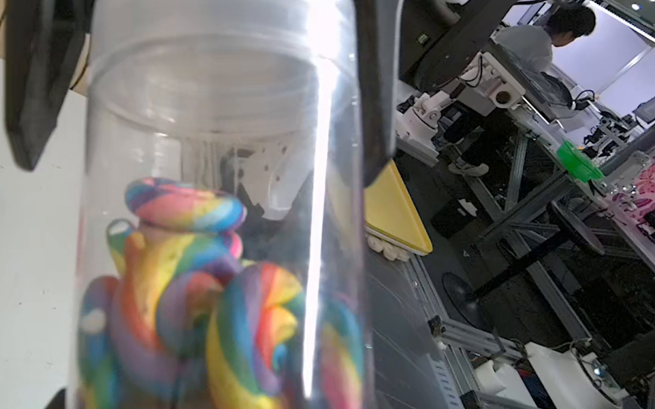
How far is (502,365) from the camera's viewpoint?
0.97 metres

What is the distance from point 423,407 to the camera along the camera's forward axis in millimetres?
745

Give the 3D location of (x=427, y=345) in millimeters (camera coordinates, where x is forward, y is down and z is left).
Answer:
(861, 218, -154)

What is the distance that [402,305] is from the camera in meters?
0.89

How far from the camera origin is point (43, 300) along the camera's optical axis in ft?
1.37

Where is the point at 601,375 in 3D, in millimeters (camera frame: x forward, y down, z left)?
(990, 277, -465)

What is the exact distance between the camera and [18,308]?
39.5 centimetres

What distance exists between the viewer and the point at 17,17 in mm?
93

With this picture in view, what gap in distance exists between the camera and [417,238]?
3.337 feet

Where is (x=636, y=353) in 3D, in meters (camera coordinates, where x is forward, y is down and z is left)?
(1.000, 0.240, -0.526)

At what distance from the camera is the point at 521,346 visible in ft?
3.42

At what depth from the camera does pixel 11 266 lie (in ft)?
1.35
